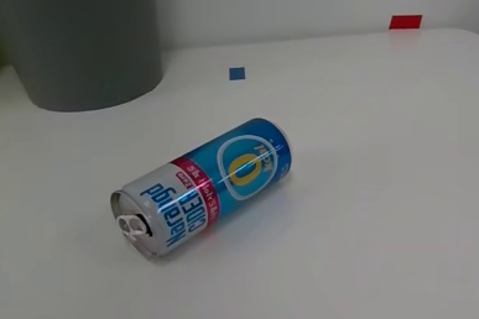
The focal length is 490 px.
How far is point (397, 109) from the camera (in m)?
0.49
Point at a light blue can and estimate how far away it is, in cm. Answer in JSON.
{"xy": [203, 186], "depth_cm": 32.5}
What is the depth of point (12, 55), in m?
0.50
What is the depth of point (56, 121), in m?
0.51
